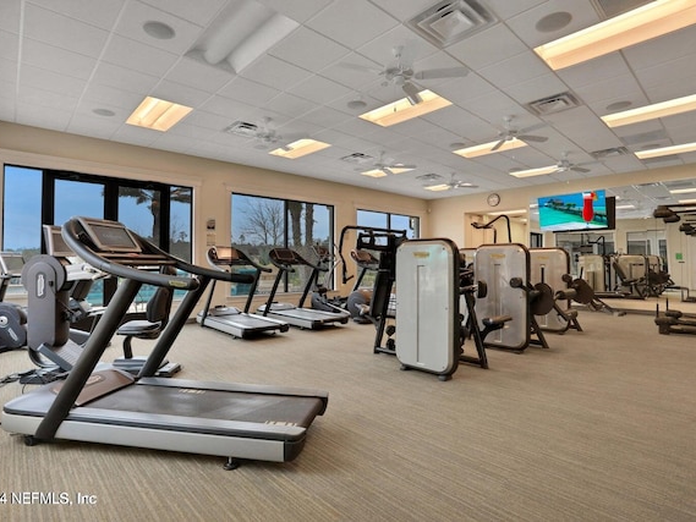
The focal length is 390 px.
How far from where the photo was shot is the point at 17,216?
5979mm

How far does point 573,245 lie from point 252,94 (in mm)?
8130

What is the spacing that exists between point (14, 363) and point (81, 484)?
323cm

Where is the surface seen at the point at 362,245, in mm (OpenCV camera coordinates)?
(161, -174, 4240)

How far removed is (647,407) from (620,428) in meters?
0.57

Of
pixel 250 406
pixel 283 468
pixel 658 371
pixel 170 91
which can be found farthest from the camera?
pixel 170 91

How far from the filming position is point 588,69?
413 centimetres

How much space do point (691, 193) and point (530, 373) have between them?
25.6ft

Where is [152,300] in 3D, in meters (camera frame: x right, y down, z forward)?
(-1.83, 0.36, 3.67)

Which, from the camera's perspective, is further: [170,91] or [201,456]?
[170,91]

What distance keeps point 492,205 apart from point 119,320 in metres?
10.3

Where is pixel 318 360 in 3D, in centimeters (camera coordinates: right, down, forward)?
(-32, 110, 434)

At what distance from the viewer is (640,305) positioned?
8.02 metres

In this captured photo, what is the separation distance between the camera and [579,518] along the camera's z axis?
1.62m

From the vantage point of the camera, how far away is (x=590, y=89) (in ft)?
15.1

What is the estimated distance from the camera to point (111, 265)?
2.13 m

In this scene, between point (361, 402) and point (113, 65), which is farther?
point (113, 65)

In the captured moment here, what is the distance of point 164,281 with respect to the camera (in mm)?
2055

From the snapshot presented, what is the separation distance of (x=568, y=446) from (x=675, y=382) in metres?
2.06

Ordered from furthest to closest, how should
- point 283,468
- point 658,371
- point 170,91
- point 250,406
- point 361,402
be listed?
point 170,91, point 658,371, point 361,402, point 250,406, point 283,468

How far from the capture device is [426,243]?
3.75 metres

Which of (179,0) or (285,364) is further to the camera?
(285,364)

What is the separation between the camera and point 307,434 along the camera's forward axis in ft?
7.99
